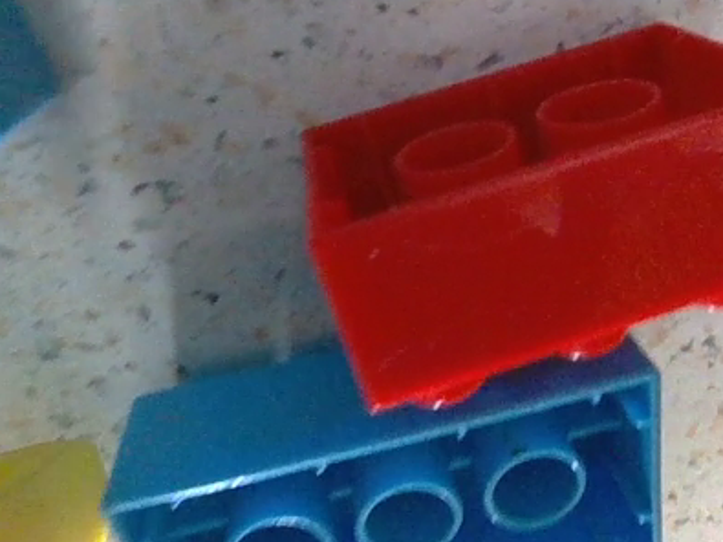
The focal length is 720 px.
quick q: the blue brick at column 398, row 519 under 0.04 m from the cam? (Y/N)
N

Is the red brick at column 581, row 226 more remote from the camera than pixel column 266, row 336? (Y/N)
N

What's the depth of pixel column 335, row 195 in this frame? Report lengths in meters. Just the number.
0.069

